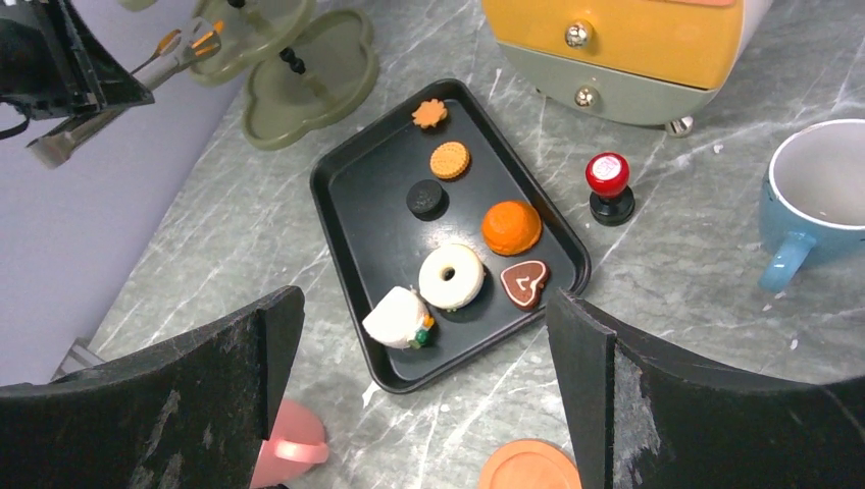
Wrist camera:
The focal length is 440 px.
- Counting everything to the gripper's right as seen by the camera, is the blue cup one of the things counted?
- Yes
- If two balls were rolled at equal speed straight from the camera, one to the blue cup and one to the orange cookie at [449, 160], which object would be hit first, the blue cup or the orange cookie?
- The blue cup
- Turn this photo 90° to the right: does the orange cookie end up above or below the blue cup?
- Above
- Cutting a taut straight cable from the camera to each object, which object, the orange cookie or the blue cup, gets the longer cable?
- The orange cookie
